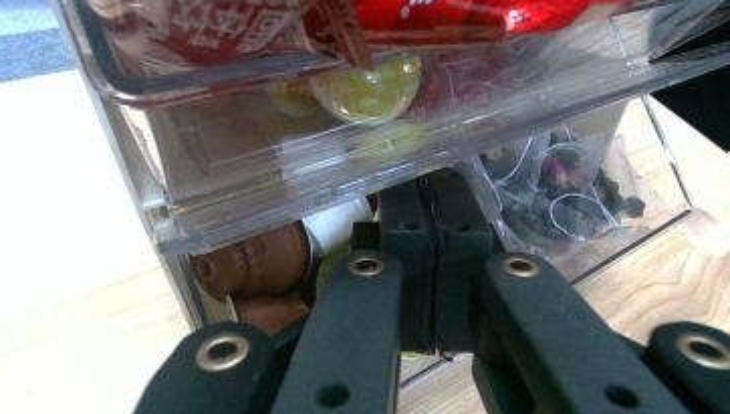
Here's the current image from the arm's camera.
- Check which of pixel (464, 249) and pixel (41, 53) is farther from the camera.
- Pixel (41, 53) is the more distant one.
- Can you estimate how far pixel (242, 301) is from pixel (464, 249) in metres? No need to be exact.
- Around 0.11 m, point to point.
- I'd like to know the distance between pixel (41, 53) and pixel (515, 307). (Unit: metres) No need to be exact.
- About 1.64 m, straight-line.
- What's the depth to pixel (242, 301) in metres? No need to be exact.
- It's roughly 0.17 m from the lens.
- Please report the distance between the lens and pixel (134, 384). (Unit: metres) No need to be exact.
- 0.22 m from the camera.
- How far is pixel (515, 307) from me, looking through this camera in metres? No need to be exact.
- It's roughly 0.07 m from the lens.
